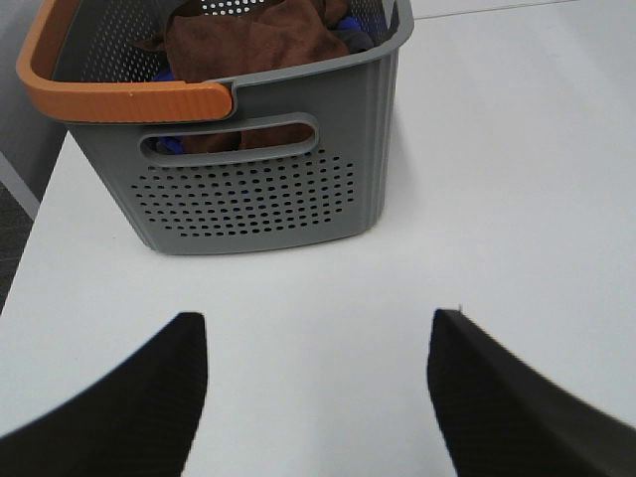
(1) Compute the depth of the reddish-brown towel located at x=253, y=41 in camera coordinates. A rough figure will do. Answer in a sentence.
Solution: In camera coordinates, the reddish-brown towel located at x=253, y=41 has a depth of 41 cm.
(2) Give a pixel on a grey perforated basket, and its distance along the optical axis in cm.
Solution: x=259, y=199, 39 cm
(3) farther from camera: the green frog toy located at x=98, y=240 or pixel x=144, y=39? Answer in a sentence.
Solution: This photo doesn't show any green frog toy.
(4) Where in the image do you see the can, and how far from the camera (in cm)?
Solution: I can't see the can here.
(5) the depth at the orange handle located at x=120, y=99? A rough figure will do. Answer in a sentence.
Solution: In camera coordinates, the orange handle located at x=120, y=99 has a depth of 30 cm.
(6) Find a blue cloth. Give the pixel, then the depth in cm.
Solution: x=349, y=24, 55 cm
